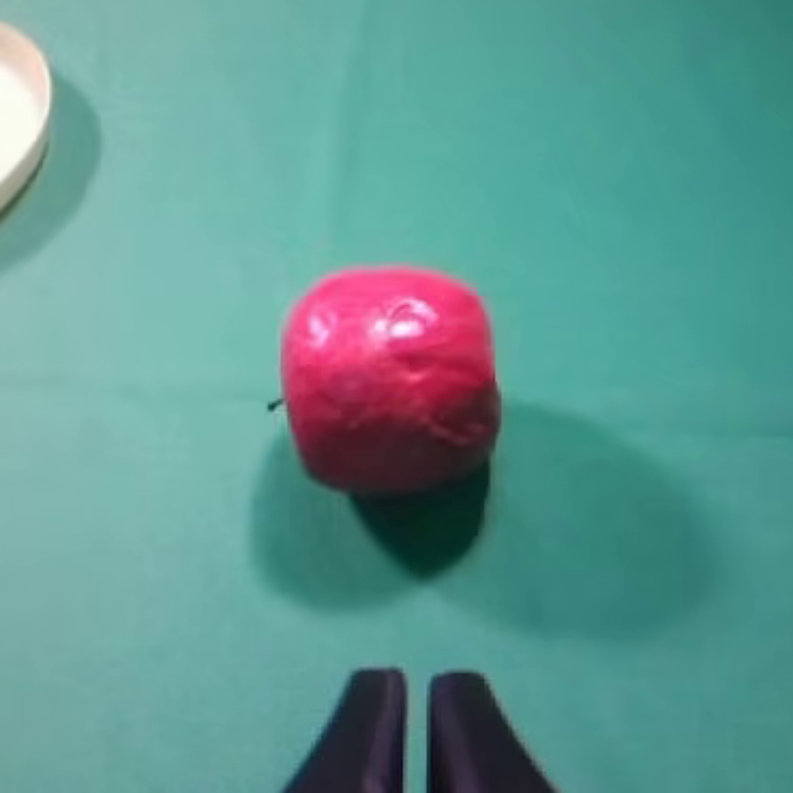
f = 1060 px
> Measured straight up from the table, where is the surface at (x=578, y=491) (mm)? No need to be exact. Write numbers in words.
zero millimetres
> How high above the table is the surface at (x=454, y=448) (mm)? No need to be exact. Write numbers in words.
forty-five millimetres
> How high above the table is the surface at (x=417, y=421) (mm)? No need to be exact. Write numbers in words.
sixty millimetres
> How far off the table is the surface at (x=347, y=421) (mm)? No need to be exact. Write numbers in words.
sixty-one millimetres
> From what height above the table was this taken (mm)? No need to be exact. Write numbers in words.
three hundred twenty-three millimetres
